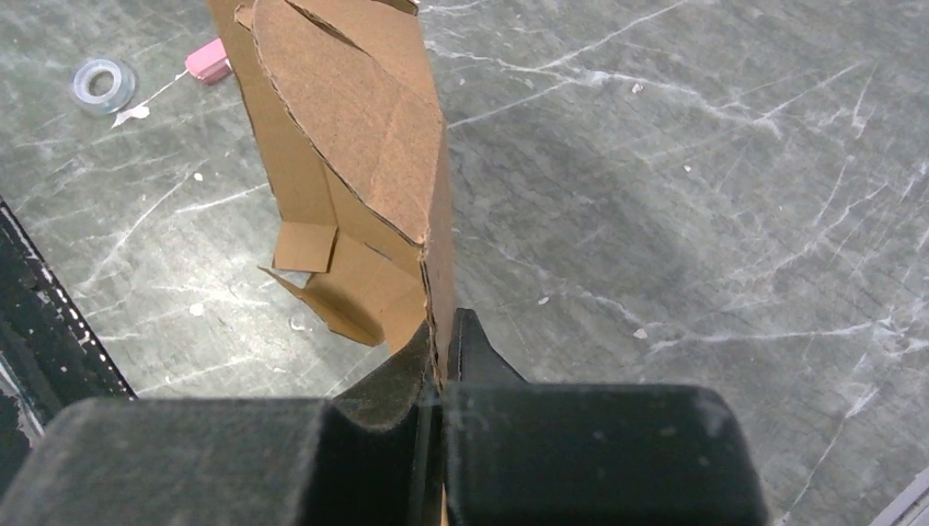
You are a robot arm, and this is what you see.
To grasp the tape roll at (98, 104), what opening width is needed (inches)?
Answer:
2.0 inches wide.
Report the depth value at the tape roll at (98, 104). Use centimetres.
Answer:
I'd estimate 38.7 centimetres.
